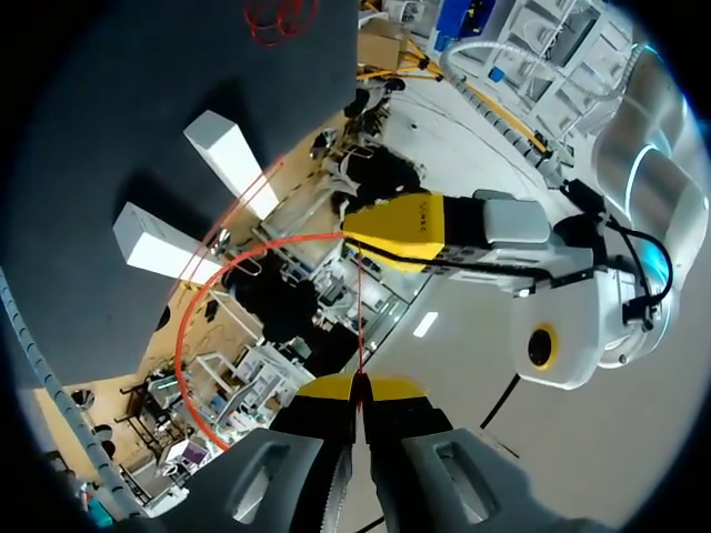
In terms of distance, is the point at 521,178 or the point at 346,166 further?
the point at 521,178

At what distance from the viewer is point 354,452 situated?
9.379ft

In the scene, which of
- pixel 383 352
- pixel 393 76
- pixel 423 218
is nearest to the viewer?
pixel 423 218

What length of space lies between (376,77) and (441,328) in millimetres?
3824

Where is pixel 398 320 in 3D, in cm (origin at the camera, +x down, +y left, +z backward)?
(134.3, -100.9, -629.4)

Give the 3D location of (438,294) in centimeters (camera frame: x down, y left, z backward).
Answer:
(56.7, -186.3, -546.6)

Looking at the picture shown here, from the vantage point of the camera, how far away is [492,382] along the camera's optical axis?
5.832 ft

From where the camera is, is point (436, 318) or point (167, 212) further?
point (436, 318)

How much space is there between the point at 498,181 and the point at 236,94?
9.386 ft

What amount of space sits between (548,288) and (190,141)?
0.528 metres

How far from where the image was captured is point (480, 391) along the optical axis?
1840 mm

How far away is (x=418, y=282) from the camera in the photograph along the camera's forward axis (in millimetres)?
6363

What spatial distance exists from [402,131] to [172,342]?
3666mm

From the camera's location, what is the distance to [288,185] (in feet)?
6.757

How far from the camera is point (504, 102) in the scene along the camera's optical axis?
3.418 feet

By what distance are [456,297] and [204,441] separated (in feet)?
15.809

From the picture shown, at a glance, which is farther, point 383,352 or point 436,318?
point 383,352

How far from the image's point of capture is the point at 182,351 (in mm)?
1986

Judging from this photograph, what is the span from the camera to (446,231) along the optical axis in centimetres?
9.3

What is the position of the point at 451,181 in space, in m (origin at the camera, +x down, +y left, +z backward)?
(-1.257, -1.259, -2.938)

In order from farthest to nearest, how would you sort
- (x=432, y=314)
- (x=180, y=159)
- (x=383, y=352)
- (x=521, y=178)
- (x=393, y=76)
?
(x=383, y=352), (x=432, y=314), (x=521, y=178), (x=393, y=76), (x=180, y=159)

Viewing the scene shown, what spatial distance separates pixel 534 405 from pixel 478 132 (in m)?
2.553

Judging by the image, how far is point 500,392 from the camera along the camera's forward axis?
1583 millimetres
